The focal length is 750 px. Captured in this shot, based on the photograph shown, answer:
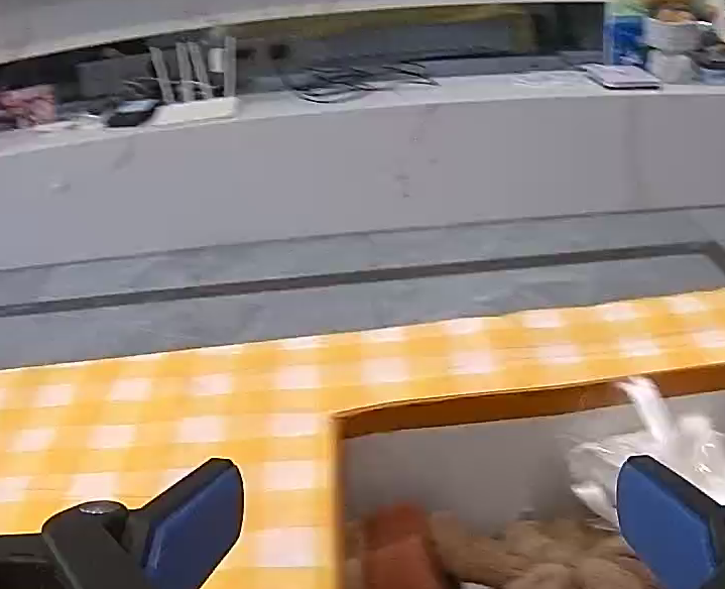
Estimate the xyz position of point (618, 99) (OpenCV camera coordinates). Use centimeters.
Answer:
(57.6, -44.5, 160.9)

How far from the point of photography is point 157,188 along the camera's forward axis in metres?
1.680

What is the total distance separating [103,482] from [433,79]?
5.030 feet

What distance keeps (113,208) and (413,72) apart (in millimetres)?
801

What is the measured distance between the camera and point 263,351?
22.38 inches

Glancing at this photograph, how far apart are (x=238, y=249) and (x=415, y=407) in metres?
1.451

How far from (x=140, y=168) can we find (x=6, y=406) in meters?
1.213

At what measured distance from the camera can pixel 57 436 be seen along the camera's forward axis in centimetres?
49.2

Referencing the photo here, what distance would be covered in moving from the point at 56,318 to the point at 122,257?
0.277 m

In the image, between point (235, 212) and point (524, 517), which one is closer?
point (524, 517)

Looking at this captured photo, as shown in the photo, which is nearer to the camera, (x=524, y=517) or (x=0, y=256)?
(x=524, y=517)

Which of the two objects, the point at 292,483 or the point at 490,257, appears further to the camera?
the point at 490,257

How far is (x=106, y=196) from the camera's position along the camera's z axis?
1684 millimetres

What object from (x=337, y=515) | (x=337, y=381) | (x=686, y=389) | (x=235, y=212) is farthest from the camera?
(x=235, y=212)

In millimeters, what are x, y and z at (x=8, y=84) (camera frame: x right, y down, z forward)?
(-957, -555, 1813)

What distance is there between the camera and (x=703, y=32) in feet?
5.488

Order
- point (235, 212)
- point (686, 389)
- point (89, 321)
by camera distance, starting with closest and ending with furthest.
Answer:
point (686, 389) < point (89, 321) < point (235, 212)

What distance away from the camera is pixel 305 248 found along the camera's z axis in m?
1.695

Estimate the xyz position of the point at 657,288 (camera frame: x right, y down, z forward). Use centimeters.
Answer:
(57.9, -1.1, 140.8)

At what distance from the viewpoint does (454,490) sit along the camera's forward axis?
0.331 meters

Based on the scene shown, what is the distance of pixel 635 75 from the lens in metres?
1.723

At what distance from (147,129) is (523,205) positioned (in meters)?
0.882

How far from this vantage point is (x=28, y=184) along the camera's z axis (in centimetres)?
166.4
